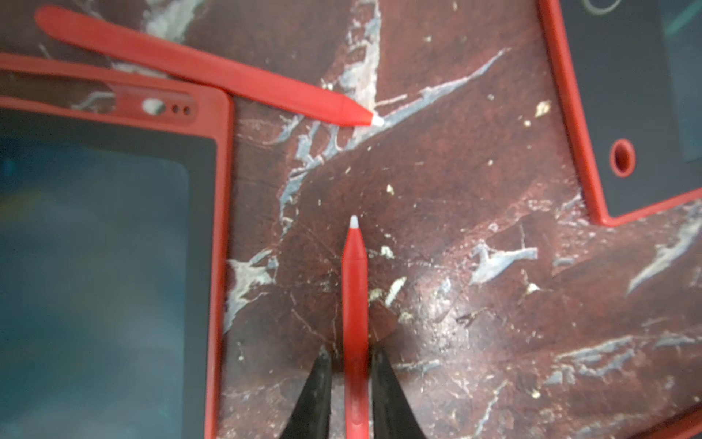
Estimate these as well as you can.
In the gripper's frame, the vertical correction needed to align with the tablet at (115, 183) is 0.06 m up.
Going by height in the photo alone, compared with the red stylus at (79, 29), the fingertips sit lower.
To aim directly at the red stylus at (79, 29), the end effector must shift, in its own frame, up.
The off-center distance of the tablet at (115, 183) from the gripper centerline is 0.08 m to the left.
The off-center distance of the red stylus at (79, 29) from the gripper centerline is 0.09 m to the left.
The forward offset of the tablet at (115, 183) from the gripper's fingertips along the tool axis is 0.02 m.
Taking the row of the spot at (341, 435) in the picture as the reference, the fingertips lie above it.
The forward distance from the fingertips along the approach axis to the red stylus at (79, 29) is 0.04 m.
